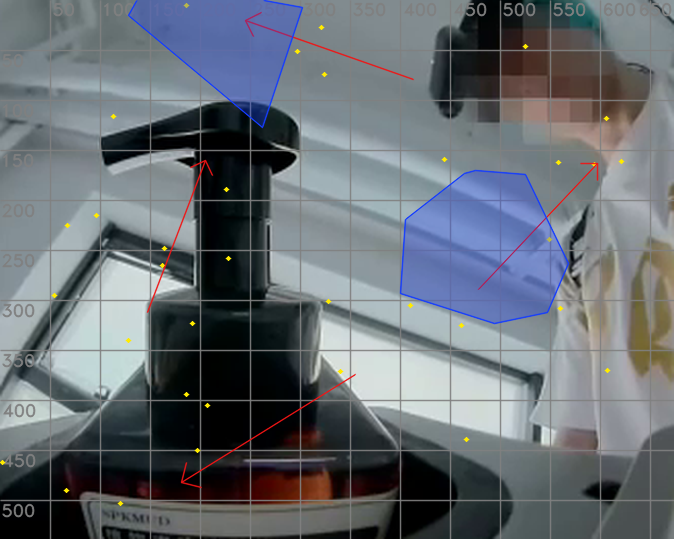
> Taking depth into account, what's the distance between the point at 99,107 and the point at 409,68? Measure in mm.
1835 mm
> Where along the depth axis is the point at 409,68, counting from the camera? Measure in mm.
1861 mm
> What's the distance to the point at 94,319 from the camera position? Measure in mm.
1150 mm
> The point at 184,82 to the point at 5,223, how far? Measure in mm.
1111 mm
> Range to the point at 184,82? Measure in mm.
934 mm
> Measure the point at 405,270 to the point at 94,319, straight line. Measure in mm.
1491 mm
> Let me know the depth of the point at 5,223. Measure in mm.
885 mm
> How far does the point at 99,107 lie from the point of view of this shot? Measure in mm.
1013 mm
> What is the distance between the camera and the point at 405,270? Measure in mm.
1487 mm
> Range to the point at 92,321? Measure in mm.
1141 mm
